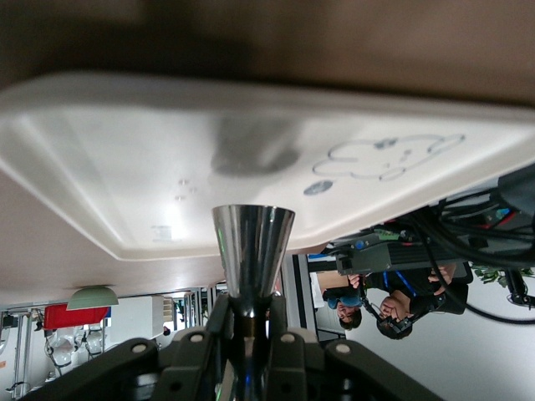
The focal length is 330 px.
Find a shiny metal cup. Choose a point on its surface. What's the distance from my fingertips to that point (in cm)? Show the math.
Where the fingertips would meet: pixel (249, 326), depth ≈ 16.4 cm
Shiny metal cup: pixel (253, 233), depth ≈ 13.6 cm
Ahead = object depth - fingertip depth = 13.6 - 16.4 = -2.8 cm
Right of the fingertips ≈ 0.3 cm
Down from the fingertips ≈ -5.0 cm
Straight-line distance = sqrt(ahead^2 + right^2 + down^2) = sqrt((-2.8)^2 + 0.3^2 + (-5.0)^2) = 5.7 cm
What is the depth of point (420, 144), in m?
0.15
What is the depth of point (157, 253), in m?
0.35
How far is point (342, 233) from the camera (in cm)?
33.2
